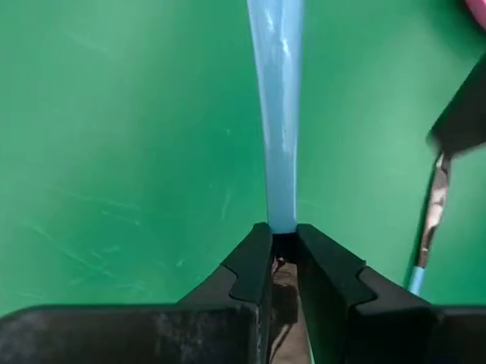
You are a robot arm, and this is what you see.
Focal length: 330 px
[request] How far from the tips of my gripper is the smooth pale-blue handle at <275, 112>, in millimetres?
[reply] About 43 mm from the smooth pale-blue handle at <275, 112>.
